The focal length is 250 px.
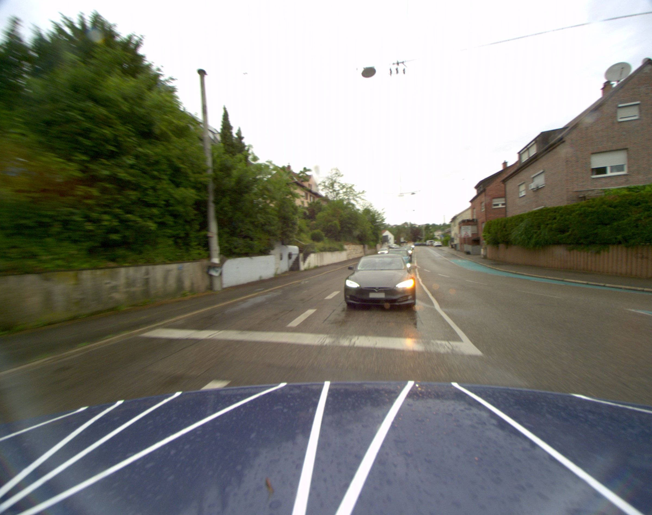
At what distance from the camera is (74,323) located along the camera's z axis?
629 centimetres

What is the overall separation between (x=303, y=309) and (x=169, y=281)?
5210mm

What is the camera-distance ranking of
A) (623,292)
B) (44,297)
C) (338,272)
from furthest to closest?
(338,272)
(623,292)
(44,297)

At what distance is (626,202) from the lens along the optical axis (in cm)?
1216

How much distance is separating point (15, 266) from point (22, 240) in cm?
60

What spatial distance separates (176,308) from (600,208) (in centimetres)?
2044

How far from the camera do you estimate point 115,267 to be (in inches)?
296

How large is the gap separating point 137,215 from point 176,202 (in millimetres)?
1219

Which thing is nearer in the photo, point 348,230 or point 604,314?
point 604,314

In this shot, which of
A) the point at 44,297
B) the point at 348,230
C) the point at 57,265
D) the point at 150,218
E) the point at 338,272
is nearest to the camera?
the point at 44,297

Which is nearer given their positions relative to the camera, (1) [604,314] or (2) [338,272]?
(1) [604,314]

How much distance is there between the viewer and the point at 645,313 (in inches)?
258

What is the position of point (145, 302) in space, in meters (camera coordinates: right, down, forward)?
(-5.85, 1.47, 8.07)

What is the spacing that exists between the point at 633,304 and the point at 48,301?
1651 cm

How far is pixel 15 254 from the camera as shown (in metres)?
5.65

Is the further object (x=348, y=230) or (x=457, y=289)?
(x=348, y=230)

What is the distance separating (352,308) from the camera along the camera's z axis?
24.3 feet

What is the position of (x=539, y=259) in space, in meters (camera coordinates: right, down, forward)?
(14.81, 0.15, 17.02)

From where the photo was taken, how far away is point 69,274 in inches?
248

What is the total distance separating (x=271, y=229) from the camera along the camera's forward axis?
1517 centimetres

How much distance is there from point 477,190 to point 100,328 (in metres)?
45.4

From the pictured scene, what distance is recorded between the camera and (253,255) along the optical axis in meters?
13.8

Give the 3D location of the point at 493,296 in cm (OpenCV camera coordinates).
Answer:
(598, 141, 881)
